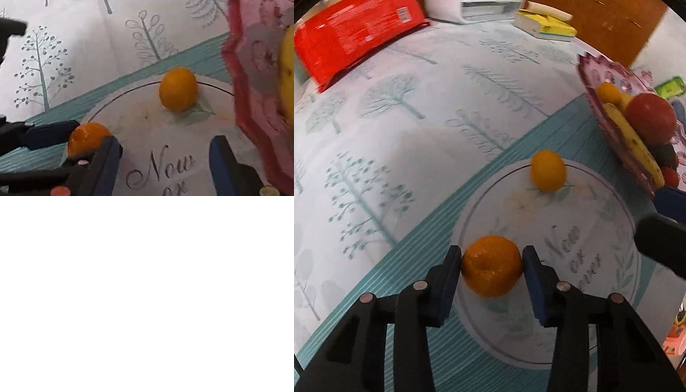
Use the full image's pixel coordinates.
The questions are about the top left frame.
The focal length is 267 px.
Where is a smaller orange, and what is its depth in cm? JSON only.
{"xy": [179, 89], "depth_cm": 20.8}
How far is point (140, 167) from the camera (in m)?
0.21
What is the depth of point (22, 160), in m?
0.23
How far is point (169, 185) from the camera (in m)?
0.20
